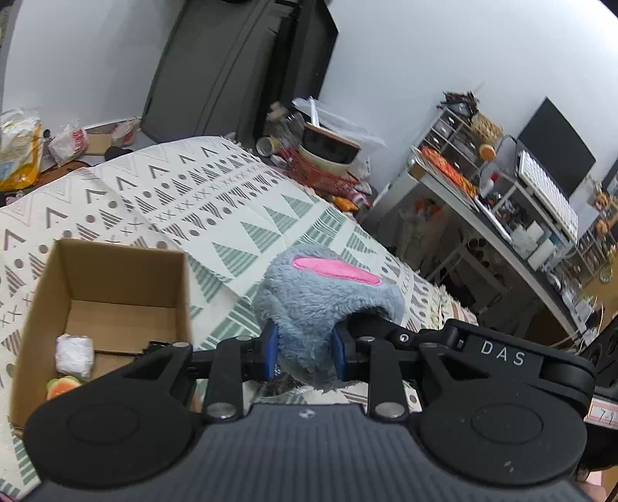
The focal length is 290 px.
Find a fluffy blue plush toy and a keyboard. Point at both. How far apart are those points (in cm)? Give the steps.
Fluffy blue plush toy: at (309, 290), depth ≈ 14.3 cm
Keyboard: at (533, 175), depth ≈ 65.9 cm
Offset across the image ≈ 75.3 cm
Depth offset = 65.9 - 14.3 = 51.6 cm
Distance = √(offset across the image² + depth offset²) = √(75.3² + 51.6²) = 91.3 cm
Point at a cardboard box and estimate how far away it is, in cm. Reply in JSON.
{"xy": [125, 297], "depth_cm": 28.4}
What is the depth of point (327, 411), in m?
0.06
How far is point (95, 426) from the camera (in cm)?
4.3
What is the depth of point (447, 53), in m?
0.74
